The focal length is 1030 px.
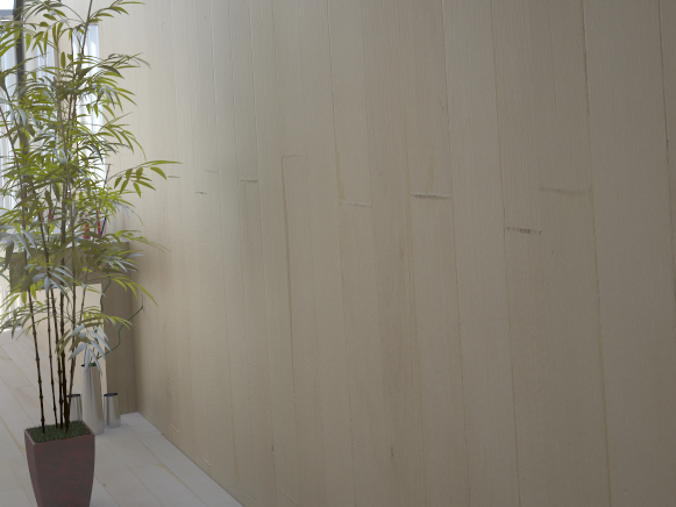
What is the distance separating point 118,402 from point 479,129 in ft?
9.55

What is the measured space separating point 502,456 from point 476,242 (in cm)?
42

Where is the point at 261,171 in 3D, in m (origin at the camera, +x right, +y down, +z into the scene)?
(-0.23, -0.25, 3.14)

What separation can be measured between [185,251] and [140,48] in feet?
3.11

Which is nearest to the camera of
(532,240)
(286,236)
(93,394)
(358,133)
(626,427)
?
(626,427)

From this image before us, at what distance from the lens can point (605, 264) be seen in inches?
70.0

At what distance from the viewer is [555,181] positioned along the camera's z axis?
1.87m

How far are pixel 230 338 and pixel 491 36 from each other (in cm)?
182

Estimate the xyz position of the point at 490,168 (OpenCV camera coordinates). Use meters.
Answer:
(0.30, -0.17, 2.05)

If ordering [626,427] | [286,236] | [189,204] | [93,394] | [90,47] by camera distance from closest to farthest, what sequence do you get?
[626,427] → [286,236] → [189,204] → [93,394] → [90,47]

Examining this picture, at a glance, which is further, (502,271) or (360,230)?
(360,230)

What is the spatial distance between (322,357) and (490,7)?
3.98 ft

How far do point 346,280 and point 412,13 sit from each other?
2.49ft

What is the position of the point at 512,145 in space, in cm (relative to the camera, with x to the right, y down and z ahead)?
(33, -21, 197)

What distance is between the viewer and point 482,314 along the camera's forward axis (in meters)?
2.13

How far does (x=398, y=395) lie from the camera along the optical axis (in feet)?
8.19

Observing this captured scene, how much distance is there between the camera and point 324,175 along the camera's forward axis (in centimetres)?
274

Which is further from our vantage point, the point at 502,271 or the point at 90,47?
the point at 90,47

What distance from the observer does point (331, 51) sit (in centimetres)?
263

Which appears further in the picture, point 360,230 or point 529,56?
point 360,230

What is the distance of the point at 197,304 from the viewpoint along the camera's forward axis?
12.6 feet

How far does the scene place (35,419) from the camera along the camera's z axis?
15.5 ft

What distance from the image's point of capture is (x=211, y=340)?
12.2 ft
